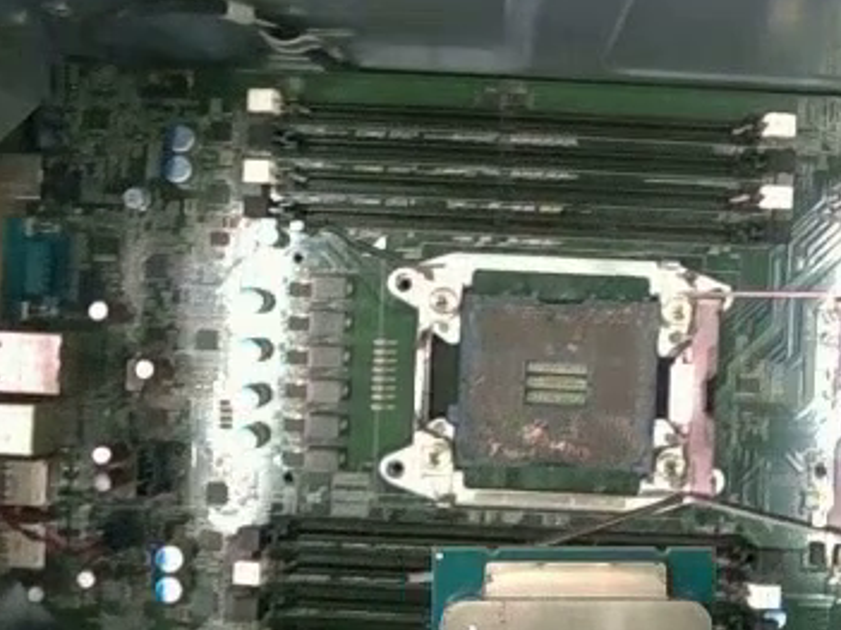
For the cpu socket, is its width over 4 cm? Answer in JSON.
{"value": true}
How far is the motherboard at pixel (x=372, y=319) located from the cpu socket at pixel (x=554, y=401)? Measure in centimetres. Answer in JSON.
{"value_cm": 6.0}
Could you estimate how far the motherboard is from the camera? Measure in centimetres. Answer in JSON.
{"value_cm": 28.8}
